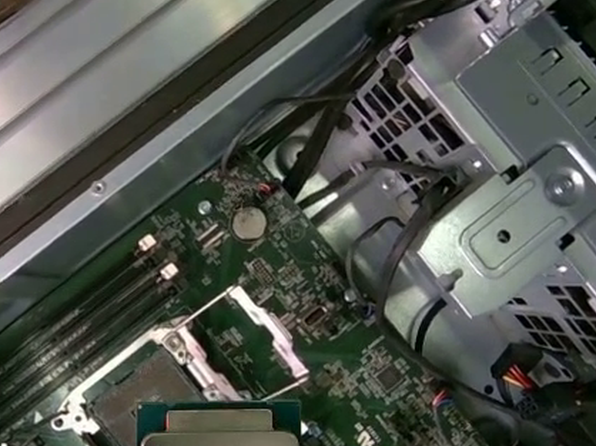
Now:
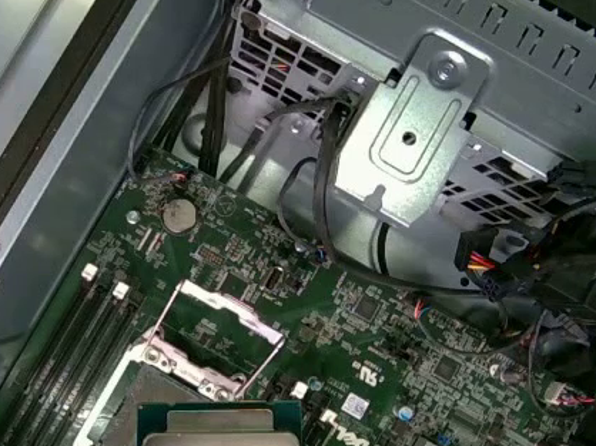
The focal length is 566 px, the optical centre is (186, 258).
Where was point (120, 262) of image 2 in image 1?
[176, 245]
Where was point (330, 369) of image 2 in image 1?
[332, 421]
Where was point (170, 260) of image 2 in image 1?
[223, 260]
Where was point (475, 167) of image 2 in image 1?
[549, 287]
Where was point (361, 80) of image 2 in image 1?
[478, 164]
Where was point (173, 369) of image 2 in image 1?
[187, 363]
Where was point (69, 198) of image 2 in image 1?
[164, 168]
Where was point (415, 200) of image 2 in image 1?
[486, 295]
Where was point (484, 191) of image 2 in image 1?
[545, 312]
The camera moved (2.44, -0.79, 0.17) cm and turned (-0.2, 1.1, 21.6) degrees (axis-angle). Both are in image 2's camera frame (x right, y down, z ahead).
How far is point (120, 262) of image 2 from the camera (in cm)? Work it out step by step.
In image 1: (176, 245)
Lens distortion: small
Corrected for the turn = (176, 245) rotated by (0.2, -1.1, -21.6) degrees = (161, 250)
Shift in x = 161 - 120 = 41 px
Pixels from centre = 161 - 186 = -25 px
Depth = (focal length * move right - pixels from centre * move ahead) / shift = (566 * 2.44 - (-25) * 0.17) / 41 = (1381.04 - (-4.25)) / 41 = 1385.29 / 41 = 33.8 cm
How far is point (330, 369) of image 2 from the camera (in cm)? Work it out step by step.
In image 1: (332, 421)
Lens distortion: small
Corrected for the turn = (332, 421) rotated by (0.2, -1.1, -21.6) degrees = (370, 355)
Shift in x = 370 - 330 = 40 px
Pixels from centre = 370 - 186 = 184 px
Depth = (focal length * move right - pixels from centre * move ahead) / shift = (566 * 2.44 - 184 * 0.17) / 40 = (1381.04 - 31.28) / 40 = 1349.76 / 40 = 33.7 cm
